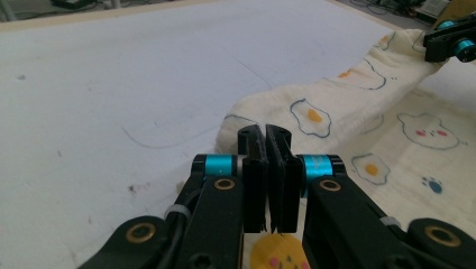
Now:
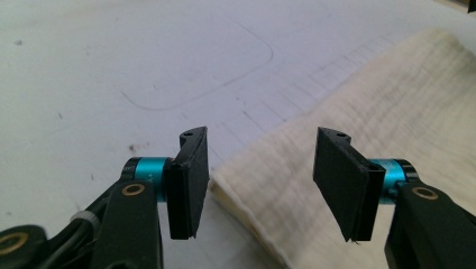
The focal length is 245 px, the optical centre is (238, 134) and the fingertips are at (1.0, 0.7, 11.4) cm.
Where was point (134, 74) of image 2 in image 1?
[135, 110]
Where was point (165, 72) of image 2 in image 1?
[166, 108]
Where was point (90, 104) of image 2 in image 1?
[90, 141]
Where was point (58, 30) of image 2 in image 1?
[62, 65]
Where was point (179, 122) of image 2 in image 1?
[179, 160]
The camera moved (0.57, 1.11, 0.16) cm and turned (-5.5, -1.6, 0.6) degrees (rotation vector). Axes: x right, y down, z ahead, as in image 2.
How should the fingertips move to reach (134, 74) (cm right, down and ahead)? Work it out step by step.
Match in image 1: (135, 110)
Lens distortion: small, but there's too little parallax to triangulate reliably
Depth: about 19.7 cm
Right of the camera = (x - centre x) * depth / focal length = (134 - 238) * 19.7 / 245 = -8.4 cm
Down from the camera = (y - centre y) * depth / focal length = (74 - 134) * 19.7 / 245 = -4.8 cm
Offset = (right, down, depth) - fingertips = (-8.4, -4.8, 19.7) - (1.0, 0.7, 11.4) = (-9.4, -5.5, 8.3) cm
Would closing now pinch that exact spot? no
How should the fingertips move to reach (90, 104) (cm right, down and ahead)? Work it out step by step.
Match in image 1: (90, 141)
Lens distortion: small
Corrected for the turn = (90, 141) rotated by (5.5, 1.6, -0.6) degrees = (99, 119)
Shift in y = 119 - 104 = 15 px
Pixels from centre = 119 - 134 = -15 px
Depth = (focal length * move down - pixels from centre * move ahead) / shift = (245 * 1.11 - (-15) * 0.16) / 15 = (271.95 - (-2.4)) / 15 = 274.35 / 15 = 18.3 cm
Right of the camera: about -11.2 cm
Down from the camera: about -2.3 cm
Offset = (right, down, depth) - fingertips = (-11.2, -2.3, 18.3) - (1.0, 0.7, 11.4) = (-12.2, -3.0, 6.9) cm
Would closing now pinch that exact spot? no
